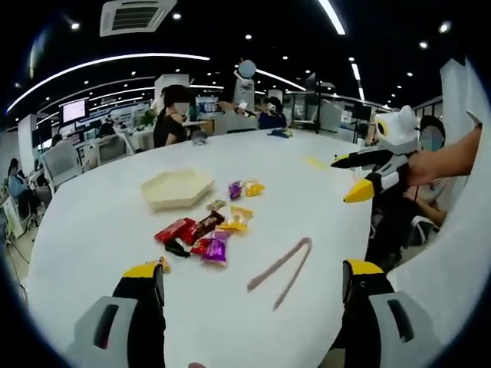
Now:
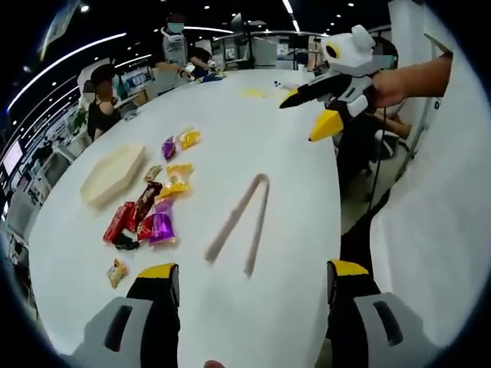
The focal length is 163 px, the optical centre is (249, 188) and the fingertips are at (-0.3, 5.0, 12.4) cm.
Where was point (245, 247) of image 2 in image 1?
[279, 288]
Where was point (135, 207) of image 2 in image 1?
[195, 226]
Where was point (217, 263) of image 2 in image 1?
[253, 292]
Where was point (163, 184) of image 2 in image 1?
[226, 218]
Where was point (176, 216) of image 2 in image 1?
[230, 246]
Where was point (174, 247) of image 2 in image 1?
[222, 269]
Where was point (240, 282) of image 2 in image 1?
[269, 313]
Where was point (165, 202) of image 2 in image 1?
[224, 233]
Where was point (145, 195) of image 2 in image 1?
[207, 221]
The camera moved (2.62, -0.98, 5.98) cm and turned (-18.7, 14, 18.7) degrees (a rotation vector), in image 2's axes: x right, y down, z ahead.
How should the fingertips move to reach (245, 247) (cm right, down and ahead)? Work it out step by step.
Match in image 1: (279, 288)
Lens distortion: too large to triangulate
Depth by eye ≈ 17.5 cm
Right of the camera ≈ -0.5 cm
Down from the camera ≈ 6.6 cm
From the fingertips = (right, down, depth) − fingertips = (-0.5, 6.6, 17.5) − (-0.3, 5.0, 12.4) = (-0.2, 1.6, 5.1) cm
Would closing now pinch that exact spot? no
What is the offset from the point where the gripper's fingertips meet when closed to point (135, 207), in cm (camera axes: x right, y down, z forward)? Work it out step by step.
Match in image 1: (195, 226)
Lens distortion: too large to triangulate
Depth by eye ≈ 21.1 cm
Right of the camera ≈ -18.2 cm
Down from the camera ≈ 3.0 cm
From the fingertips = (right, down, depth) − fingertips = (-18.2, 3.0, 21.1) − (-0.3, 5.0, 12.4) = (-17.9, -2.0, 8.7) cm
Would closing now pinch that exact spot? no
